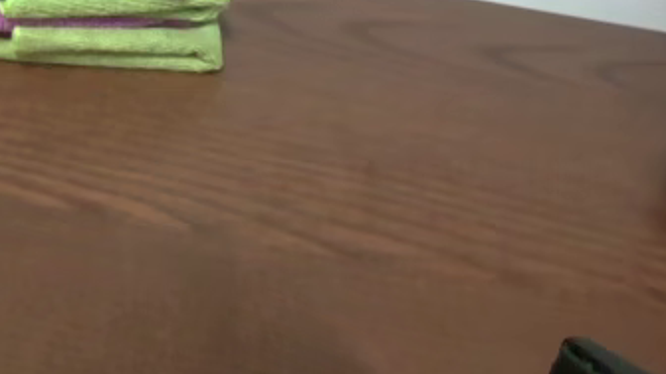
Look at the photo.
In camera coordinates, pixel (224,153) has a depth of 38 centimeters.
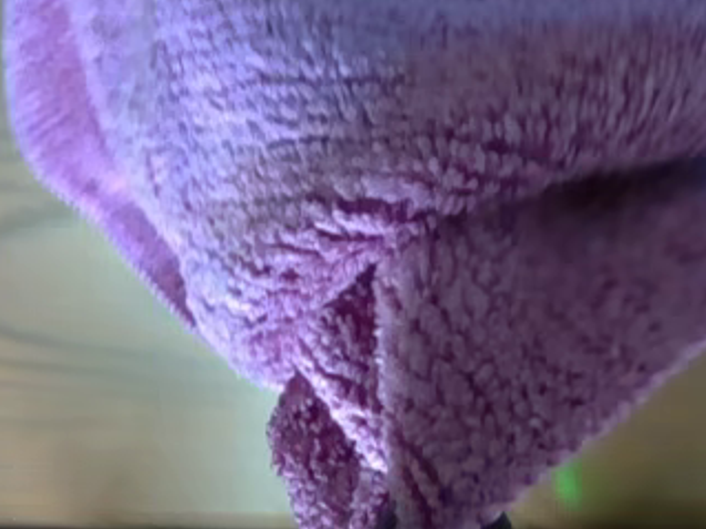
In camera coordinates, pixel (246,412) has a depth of 30 centimeters.
